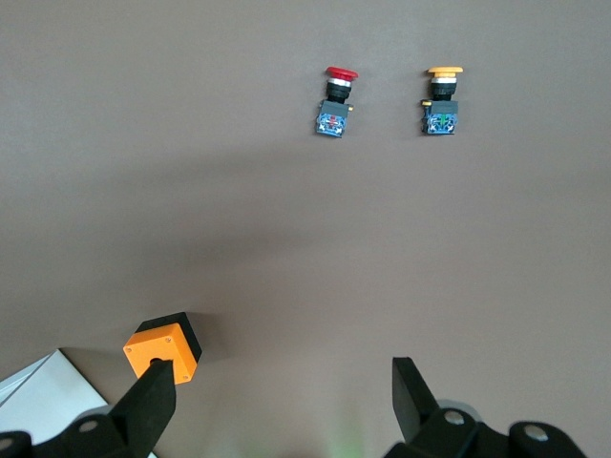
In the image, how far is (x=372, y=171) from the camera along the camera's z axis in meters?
0.489

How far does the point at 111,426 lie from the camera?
10.3cm

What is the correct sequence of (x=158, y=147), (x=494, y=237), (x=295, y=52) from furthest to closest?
1. (x=494, y=237)
2. (x=158, y=147)
3. (x=295, y=52)

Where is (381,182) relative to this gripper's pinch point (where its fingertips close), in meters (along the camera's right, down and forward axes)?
(0.109, -0.124, 0.330)

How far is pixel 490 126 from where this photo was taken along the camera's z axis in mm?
472

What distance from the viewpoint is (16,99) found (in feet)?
1.495

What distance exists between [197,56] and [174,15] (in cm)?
5.0

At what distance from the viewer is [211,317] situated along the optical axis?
555 mm

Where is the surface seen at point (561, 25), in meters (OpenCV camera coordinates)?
(0.302, -0.244, 0.435)

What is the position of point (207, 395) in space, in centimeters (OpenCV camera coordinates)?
(-16.4, 27.0, 60.1)

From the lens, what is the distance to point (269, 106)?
0.461m

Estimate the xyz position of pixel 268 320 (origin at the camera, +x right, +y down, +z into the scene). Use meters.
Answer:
(-0.059, 0.135, 0.558)

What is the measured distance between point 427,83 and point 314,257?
269 mm

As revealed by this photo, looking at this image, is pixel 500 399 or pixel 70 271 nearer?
pixel 70 271

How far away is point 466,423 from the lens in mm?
101

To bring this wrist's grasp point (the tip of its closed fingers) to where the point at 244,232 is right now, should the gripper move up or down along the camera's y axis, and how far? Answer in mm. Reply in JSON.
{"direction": "up", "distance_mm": 57}

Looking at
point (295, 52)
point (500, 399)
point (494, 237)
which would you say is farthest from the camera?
point (500, 399)

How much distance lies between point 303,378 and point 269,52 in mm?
477

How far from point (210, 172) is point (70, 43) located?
220mm

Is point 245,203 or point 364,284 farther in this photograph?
point 364,284

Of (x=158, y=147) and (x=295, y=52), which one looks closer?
(x=295, y=52)

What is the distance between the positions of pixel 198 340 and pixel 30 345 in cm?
26.1

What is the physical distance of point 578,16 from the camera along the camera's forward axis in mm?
433

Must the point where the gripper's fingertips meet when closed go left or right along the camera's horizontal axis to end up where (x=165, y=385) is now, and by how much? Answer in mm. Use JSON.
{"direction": "left", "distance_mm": 44}

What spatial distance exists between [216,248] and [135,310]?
0.163 m

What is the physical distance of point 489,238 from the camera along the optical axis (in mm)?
520

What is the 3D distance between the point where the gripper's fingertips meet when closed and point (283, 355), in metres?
0.437
